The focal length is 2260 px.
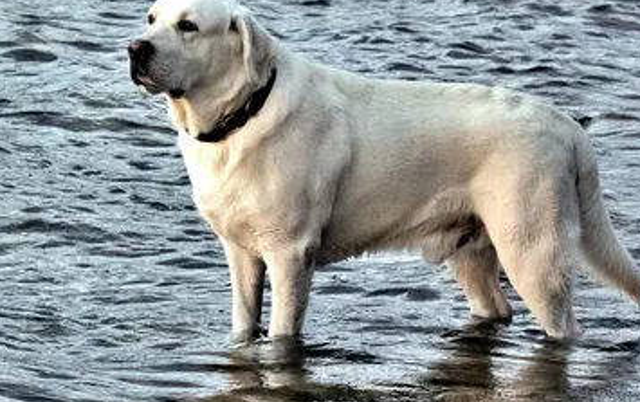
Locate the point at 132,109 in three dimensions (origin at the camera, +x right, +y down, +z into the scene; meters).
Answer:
(-1.21, -0.60, 14.59)

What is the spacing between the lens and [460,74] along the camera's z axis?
15.9 meters

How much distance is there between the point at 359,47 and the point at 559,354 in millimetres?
7666

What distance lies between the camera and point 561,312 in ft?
31.0

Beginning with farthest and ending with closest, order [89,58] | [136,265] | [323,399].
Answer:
[89,58] → [136,265] → [323,399]

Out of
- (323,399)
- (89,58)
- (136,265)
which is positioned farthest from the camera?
(89,58)

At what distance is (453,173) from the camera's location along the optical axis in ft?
30.2

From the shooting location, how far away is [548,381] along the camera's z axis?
9.06 meters

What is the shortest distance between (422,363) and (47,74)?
6927mm

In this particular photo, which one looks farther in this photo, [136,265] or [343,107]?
[136,265]

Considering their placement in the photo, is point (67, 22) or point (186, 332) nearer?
point (186, 332)

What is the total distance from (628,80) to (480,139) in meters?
7.03

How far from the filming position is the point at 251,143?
887 cm

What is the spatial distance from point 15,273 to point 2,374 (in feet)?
6.19

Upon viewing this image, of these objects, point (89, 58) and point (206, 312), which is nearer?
point (206, 312)

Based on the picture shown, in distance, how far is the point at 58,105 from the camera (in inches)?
576

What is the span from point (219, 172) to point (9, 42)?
819 cm

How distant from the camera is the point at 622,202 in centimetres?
1219

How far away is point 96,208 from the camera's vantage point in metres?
12.0

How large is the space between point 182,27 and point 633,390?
2.27 metres

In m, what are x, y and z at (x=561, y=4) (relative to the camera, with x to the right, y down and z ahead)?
(2.02, -1.65, 18.94)

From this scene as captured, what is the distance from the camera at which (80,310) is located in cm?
1002

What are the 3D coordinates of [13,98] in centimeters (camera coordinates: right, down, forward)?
(-201, -67, 1477)
